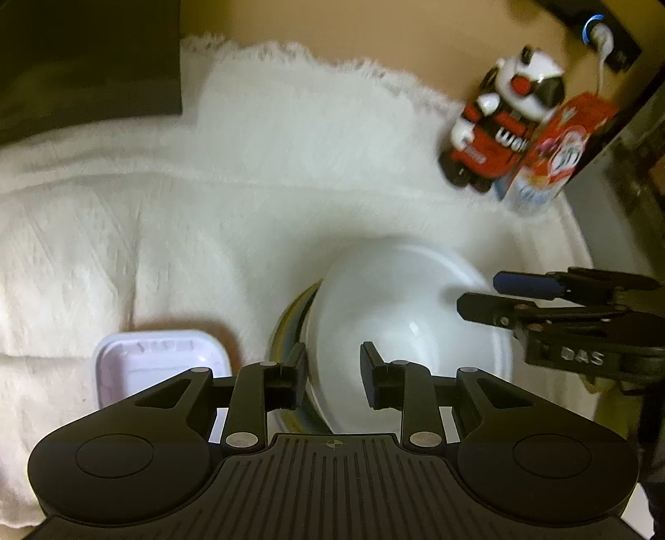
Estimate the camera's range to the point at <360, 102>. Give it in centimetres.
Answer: 36.9 centimetres from the camera.
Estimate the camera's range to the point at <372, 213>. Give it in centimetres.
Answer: 37.2 centimetres from the camera.
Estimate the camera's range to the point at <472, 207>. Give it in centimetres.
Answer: 42.5 centimetres from the camera.
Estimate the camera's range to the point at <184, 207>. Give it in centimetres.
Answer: 30.1 centimetres from the camera.
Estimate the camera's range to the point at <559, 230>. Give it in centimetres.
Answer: 46.4 centimetres from the camera.
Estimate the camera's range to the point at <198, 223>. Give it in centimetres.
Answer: 30.3 centimetres from the camera.
